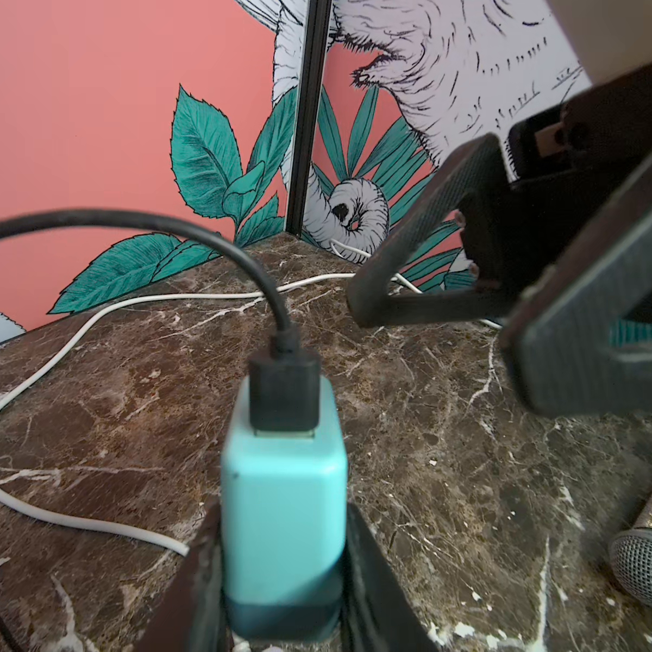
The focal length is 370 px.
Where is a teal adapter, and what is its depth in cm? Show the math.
Location: (286, 471)
Edge pixels: (221, 508), (345, 508)
Size in pixels = 345 - 221 = 124 px
Real size ≈ 2.5 cm
Distance = focal length × real size / size in pixels = 370 × 2.5 / 124 = 7.5 cm
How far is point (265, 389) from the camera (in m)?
0.078
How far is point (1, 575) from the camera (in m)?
0.271
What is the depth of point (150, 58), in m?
0.509
